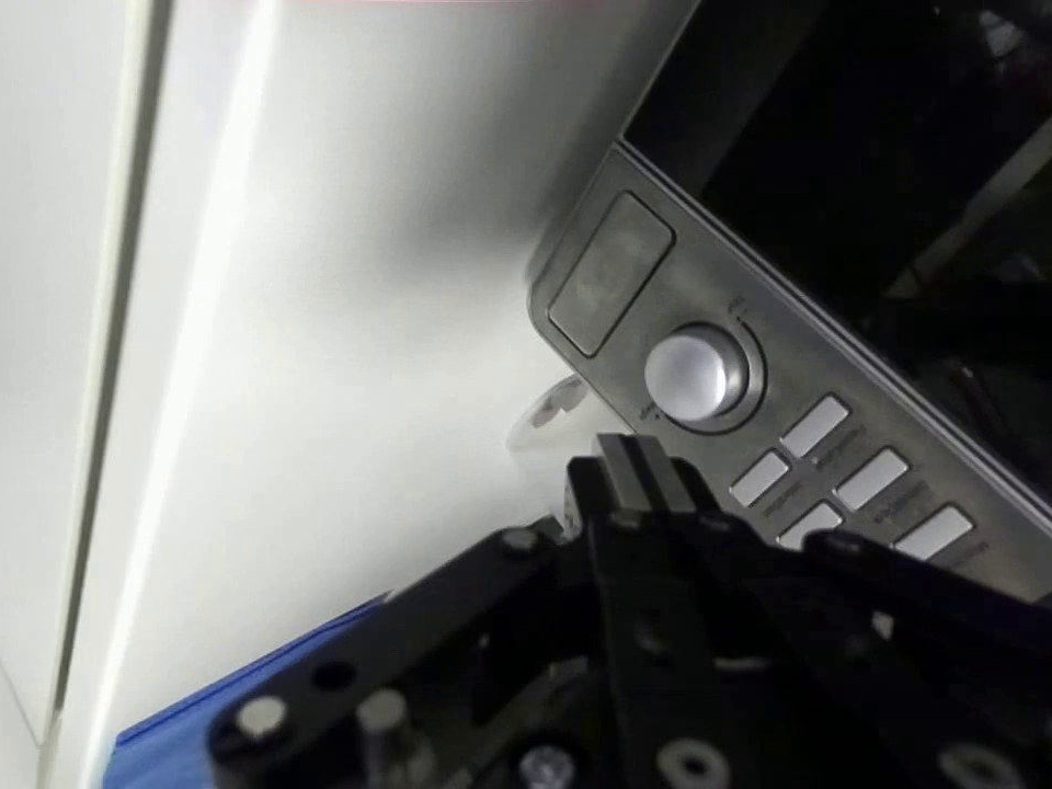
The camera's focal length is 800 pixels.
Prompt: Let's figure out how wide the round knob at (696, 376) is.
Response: 0.034 metres

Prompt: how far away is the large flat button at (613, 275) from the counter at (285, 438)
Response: 0.143 metres

